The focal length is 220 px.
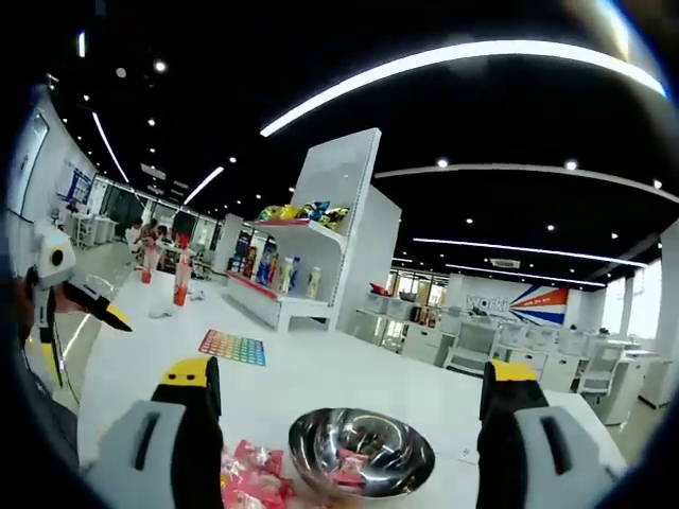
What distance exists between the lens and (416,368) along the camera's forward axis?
2.782ft

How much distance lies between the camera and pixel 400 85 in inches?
68.27

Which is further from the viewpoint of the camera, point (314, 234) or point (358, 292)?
point (358, 292)

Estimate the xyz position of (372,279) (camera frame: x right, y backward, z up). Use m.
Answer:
(0.361, -3.401, -0.361)

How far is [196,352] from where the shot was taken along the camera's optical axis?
473 mm

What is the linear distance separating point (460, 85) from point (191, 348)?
2.613 metres

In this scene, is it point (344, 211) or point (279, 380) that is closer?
point (279, 380)

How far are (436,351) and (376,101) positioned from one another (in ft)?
9.140

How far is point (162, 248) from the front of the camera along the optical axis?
163.93 inches

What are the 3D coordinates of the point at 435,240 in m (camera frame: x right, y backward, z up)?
(2.133, -5.250, 0.388)

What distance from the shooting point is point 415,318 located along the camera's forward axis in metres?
2.505

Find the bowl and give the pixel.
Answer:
[361, 450]

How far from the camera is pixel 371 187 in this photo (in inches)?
130.75

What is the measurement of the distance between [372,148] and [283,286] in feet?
3.372

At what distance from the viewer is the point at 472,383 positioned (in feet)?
2.279

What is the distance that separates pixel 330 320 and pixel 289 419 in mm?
856

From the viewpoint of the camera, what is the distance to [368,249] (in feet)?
10.841

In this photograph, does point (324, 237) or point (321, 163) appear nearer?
point (324, 237)
